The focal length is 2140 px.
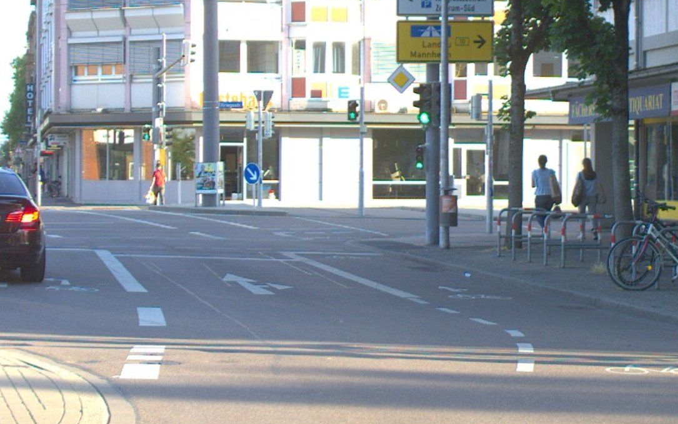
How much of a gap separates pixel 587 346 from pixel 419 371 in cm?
337

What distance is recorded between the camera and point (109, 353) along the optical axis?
16374 millimetres

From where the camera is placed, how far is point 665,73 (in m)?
37.8

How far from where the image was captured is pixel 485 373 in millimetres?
15360

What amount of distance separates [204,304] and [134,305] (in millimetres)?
820

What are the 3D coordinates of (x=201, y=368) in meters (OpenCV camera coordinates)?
(-0.98, 1.10, 15.17)

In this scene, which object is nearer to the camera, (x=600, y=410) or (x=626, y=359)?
(x=600, y=410)

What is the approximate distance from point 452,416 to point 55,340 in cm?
601

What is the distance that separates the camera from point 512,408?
13.2 metres

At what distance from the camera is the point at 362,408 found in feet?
42.4

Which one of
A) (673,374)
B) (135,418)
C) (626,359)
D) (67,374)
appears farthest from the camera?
(626,359)

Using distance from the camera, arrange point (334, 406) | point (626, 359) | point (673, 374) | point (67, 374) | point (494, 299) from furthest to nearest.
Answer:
point (494, 299) > point (626, 359) > point (673, 374) > point (67, 374) > point (334, 406)

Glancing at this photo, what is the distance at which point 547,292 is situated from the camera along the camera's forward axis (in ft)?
92.9

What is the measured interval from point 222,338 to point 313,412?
6.07m

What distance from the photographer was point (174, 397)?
43.5 ft

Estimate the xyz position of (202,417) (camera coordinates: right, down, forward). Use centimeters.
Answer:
(-78, 117, 1228)

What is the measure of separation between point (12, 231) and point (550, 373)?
39.2ft

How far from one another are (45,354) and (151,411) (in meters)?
3.74

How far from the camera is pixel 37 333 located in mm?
18604

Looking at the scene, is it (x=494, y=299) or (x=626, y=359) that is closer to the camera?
(x=626, y=359)

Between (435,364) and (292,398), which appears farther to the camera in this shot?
(435,364)

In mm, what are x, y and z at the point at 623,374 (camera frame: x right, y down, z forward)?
(2049, 1162, 15448)

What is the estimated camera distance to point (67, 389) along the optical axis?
13.4 meters
